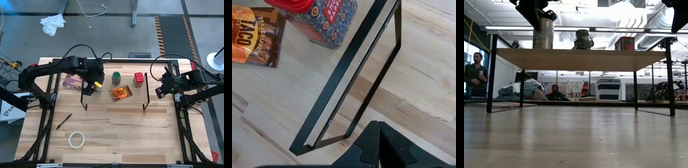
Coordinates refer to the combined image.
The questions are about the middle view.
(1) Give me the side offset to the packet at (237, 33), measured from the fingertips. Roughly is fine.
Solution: 17 centimetres left, roughly.
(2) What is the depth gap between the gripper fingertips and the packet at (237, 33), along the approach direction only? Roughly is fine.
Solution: Something like 14 centimetres.
